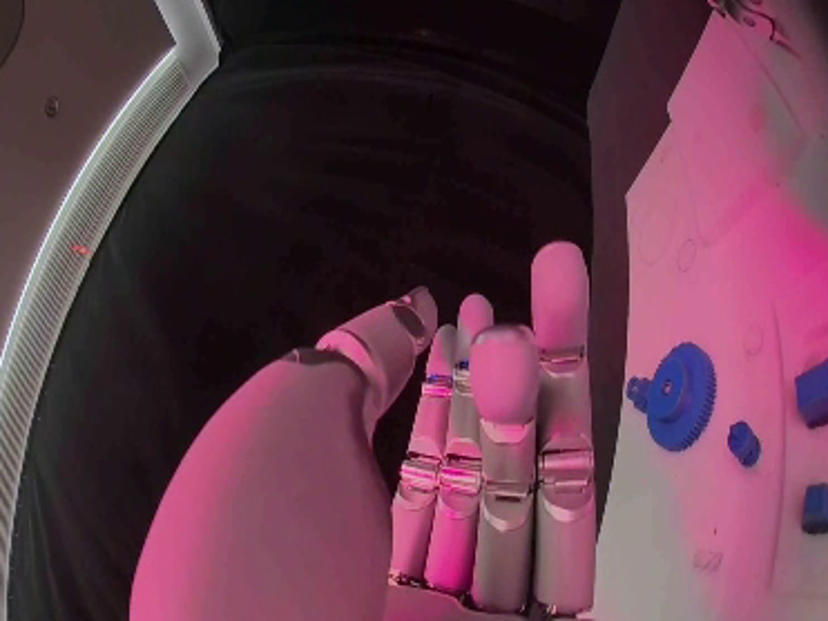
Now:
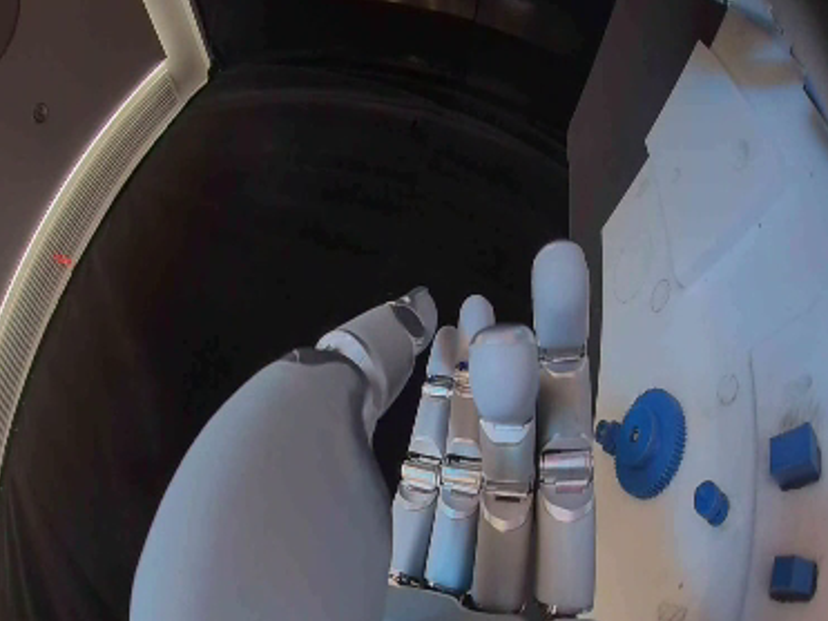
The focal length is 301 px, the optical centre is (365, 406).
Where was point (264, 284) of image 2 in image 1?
[284, 261]
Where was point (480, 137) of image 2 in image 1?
[497, 108]
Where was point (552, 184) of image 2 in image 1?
[571, 154]
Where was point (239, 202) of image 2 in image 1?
[256, 181]
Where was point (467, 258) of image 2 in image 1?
[488, 228]
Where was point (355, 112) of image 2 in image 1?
[370, 88]
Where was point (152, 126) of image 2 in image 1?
[163, 114]
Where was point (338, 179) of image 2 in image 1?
[355, 155]
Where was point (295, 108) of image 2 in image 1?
[308, 86]
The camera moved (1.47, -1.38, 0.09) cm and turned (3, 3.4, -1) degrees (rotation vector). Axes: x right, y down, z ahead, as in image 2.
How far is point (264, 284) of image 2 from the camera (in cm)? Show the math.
Match in image 1: (284, 261)
Lens distortion: too large to triangulate
Estimated depth ≈ 74.4 cm
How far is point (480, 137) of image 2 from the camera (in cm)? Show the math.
Match in image 1: (497, 108)
Lens distortion: too large to triangulate
Estimated depth ≈ 79.4 cm
